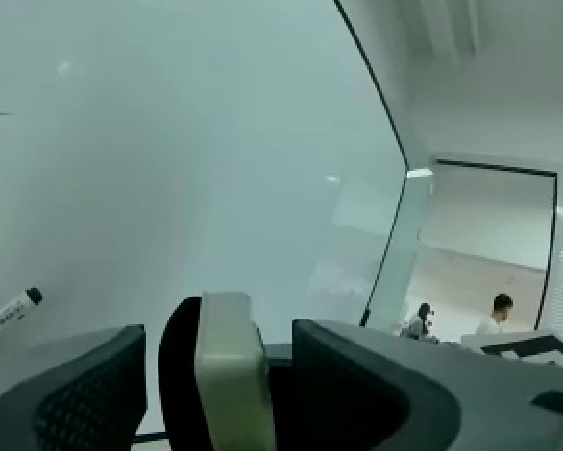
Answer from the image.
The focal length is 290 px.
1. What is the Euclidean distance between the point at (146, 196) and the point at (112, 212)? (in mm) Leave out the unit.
44
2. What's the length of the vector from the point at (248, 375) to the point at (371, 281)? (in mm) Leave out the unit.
1001
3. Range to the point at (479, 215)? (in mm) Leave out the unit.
3147
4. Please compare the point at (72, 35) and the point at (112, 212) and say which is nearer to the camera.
point at (72, 35)
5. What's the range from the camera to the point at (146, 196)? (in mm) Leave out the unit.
294
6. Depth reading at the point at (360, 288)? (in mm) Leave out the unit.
941
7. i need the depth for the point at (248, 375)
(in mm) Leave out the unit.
87
